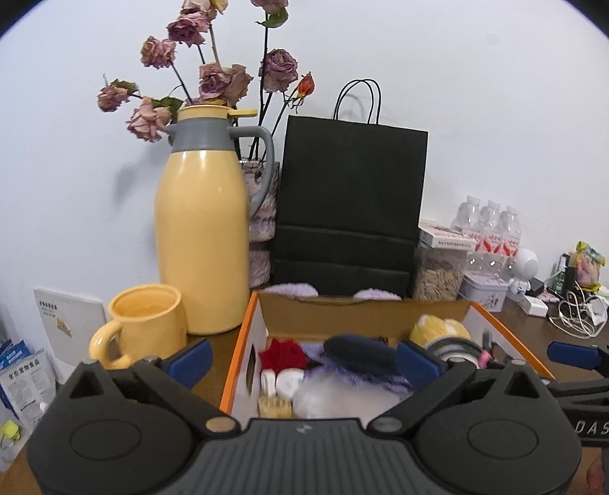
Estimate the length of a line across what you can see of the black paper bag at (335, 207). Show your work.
Physical size ≈ 25.1 cm
Endpoints: (277, 201), (419, 216)
Size in the image = √((419 − 277)² + (216 − 201)²) = 143 px
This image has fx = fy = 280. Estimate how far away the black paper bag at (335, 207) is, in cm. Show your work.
Distance = focal length × physical size ÷ size in the image = 280 × 25.1 ÷ 143 = 49.1 cm
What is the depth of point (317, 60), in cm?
46.5
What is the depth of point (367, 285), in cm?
51.4
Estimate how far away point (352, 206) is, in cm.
47.6
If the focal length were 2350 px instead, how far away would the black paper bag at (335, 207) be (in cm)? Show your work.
Distance = focal length × physical size ÷ size in the image = 2350 × 25.1 ÷ 143 = 412.5 cm
